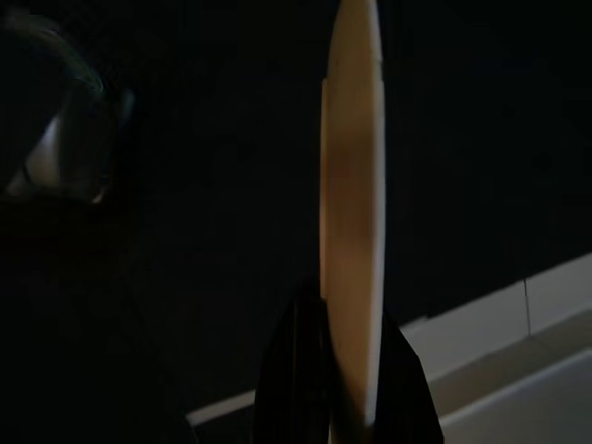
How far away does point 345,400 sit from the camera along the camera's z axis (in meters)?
0.071

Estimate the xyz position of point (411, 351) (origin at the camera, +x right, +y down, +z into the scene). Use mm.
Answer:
(23, 27, 75)

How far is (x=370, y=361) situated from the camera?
0.065 metres

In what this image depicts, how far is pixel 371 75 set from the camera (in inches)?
2.67

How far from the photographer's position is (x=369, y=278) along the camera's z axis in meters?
0.064

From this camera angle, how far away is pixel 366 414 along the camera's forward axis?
0.065 meters

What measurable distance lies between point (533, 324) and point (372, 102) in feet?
3.348

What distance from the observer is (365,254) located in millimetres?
65

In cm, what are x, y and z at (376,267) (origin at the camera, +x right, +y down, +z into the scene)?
(1.4, 0.8, 6.3)

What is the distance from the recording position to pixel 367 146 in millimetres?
66

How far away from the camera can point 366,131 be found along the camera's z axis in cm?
6.7

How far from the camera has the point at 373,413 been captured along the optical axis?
0.065 meters

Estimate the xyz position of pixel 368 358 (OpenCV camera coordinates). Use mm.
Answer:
(13, 25, 65)
